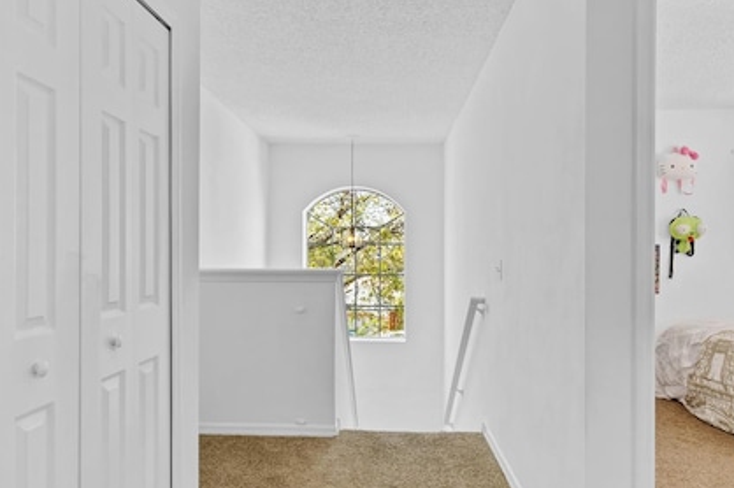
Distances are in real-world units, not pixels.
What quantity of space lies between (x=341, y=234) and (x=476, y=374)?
3.25 meters

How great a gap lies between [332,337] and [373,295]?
11.9 feet

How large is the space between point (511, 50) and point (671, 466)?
240 centimetres

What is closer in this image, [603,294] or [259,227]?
[603,294]

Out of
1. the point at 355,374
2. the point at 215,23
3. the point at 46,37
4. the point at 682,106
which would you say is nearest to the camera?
the point at 46,37

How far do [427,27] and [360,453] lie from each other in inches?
91.9

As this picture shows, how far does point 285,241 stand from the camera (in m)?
7.28

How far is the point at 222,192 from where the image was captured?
5.39 metres

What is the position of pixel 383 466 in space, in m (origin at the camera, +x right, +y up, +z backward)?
(0.09, -1.16, -3.38)

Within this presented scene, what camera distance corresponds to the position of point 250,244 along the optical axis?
6406mm

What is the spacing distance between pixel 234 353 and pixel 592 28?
110 inches

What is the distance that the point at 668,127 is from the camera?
596 cm

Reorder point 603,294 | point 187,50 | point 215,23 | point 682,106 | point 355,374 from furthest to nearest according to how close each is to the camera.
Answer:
point 355,374 > point 682,106 > point 215,23 > point 187,50 > point 603,294

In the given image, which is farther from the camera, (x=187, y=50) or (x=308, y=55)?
(x=308, y=55)

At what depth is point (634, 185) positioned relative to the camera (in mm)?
1932

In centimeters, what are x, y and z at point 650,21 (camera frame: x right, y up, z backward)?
(84, 65, -193)

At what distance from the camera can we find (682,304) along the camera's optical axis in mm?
5891

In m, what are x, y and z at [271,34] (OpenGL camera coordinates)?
(-0.52, 1.14, -3.55)

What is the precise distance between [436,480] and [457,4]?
7.58 feet

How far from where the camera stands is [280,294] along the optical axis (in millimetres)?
3916

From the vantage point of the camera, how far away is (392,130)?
636 cm

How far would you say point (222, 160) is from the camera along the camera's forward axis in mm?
5335

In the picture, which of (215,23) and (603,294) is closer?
(603,294)
